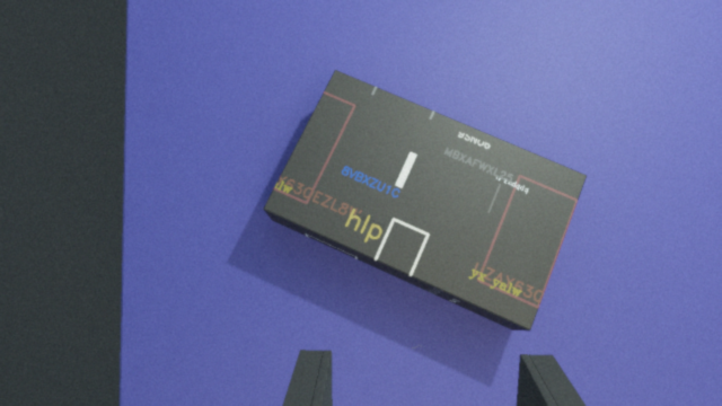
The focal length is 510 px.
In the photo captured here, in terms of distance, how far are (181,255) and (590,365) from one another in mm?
294

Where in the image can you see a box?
(428, 200)

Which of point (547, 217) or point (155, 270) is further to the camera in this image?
point (155, 270)

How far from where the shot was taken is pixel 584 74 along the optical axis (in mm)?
398

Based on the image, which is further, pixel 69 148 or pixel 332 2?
pixel 69 148

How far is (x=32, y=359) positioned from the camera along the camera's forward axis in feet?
3.50

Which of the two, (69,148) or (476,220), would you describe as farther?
(69,148)

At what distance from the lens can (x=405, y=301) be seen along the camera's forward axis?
1.168 feet

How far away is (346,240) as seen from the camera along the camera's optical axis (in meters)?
0.33

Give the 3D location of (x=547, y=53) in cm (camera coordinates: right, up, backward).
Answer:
(14.8, 11.8, -40.2)

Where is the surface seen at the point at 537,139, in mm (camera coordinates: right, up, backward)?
(134, 48, -385)

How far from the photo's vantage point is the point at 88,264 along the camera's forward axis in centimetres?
111.6

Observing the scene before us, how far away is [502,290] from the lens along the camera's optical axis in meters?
0.32

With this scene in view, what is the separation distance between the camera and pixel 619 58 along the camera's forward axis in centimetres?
40.2

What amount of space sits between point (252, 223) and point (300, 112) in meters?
0.09

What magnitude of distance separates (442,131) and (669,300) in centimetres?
20.0

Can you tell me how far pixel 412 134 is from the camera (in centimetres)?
34.4

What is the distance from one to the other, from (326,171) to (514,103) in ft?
0.53
